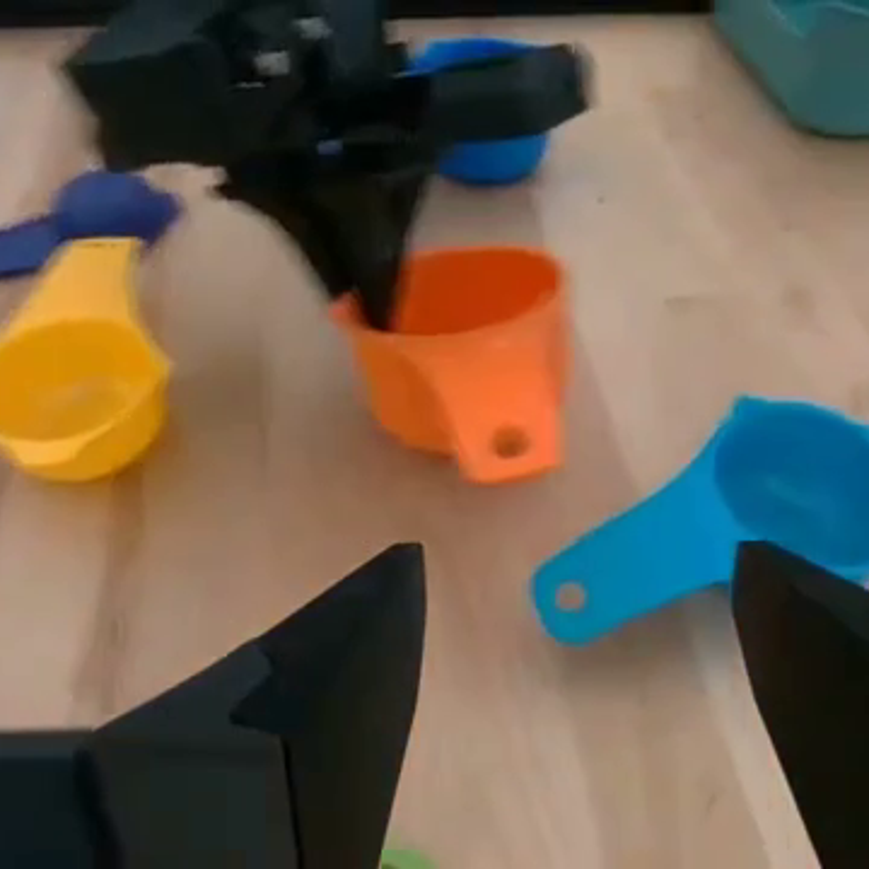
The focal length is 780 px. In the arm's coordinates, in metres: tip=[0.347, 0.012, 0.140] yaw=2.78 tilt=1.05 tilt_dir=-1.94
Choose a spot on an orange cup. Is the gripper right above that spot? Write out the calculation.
Orange cup: pixel (462, 370)
Going straight down, the gripper lands at: (529, 836)
Error right in the image ≈ -0.022 m
Error up in the image ≈ 0.125 m
Image right, in the arm's axes = (cos(yaw), sin(yaw)) = (cos(2.78), sin(2.78)) = (-0.935, 0.354)
Image up, in the arm's axes = (-sin(yaw), cos(yaw)) = (-0.354, -0.935)
Move = error right · image right + error up · image up = -0.022 · (-0.935, 0.354) + 0.125 · (-0.354, -0.935) = (-0.024, -0.125) m
Goal = tip + move = (0.347, 0.012) + (-0.024, -0.125) = (0.323, -0.113) m
Distance to move = √((-0.024)² + (-0.125)²) = 0.127 m
Lined up (within 0.02 m)? 0.127 ≥ 0.02, so no
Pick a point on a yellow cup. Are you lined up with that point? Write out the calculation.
Yellow cup: pixel (71, 372)
Going straight down, the gripper lands at: (529, 836)
Error right in the image ≈ -0.177 m
Error up in the image ≈ 0.159 m
Image right, in the arm's axes = (cos(yaw), sin(yaw)) = (cos(2.78), sin(2.78)) = (-0.935, 0.354)
Image up, in the arm's axes = (-sin(yaw), cos(yaw)) = (-0.354, -0.935)
Move = error right · image right + error up · image up = -0.177 · (-0.935, 0.354) + 0.159 · (-0.354, -0.935) = (0.109, -0.211) m
Goal = tip + move = (0.347, 0.012) + (0.109, -0.211) = (0.456, -0.199) m
Distance to move = √(0.109² + (-0.211)²) = 0.237 m
Lined up (within 0.02 m)? 0.237 ≥ 0.02, so no
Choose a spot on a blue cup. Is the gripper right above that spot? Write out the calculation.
Blue cup: pixel (795, 481)
Going straight down, the gripper lands at: (529, 836)
Error right in the image ≈ 0.104 m
Error up in the image ≈ 0.122 m
Image right, in the arm's axes = (cos(yaw), sin(yaw)) = (cos(2.78), sin(2.78)) = (-0.935, 0.354)
Image up, in the arm's axes = (-sin(yaw), cos(yaw)) = (-0.354, -0.935)
Move = error right · image right + error up · image up = 0.104 · (-0.935, 0.354) + 0.122 · (-0.354, -0.935) = (-0.140, -0.077) m
Goal = tip + move = (0.347, 0.012) + (-0.140, -0.077) = (0.207, -0.065) m
Distance to move = √((-0.140)² + (-0.077)²) = 0.160 m
Lined up (within 0.02 m)? 0.160 ≥ 0.02, so no
